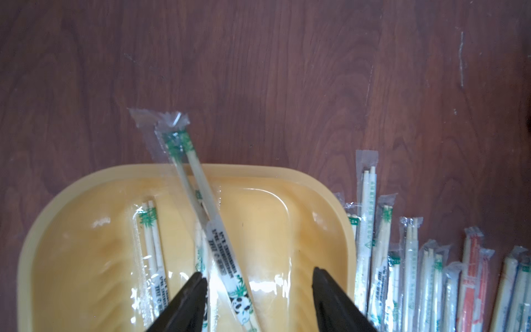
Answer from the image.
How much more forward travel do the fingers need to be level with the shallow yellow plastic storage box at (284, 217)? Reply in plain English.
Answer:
It's 0.068 metres.
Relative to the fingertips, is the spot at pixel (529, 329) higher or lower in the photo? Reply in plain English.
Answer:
The spot at pixel (529, 329) is lower in the photo.
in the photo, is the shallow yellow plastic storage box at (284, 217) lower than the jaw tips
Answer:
No.
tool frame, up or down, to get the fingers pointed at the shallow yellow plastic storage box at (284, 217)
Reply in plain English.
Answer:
You'd move down.
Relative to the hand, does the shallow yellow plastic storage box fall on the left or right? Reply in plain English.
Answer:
It's right for the shallow yellow plastic storage box.
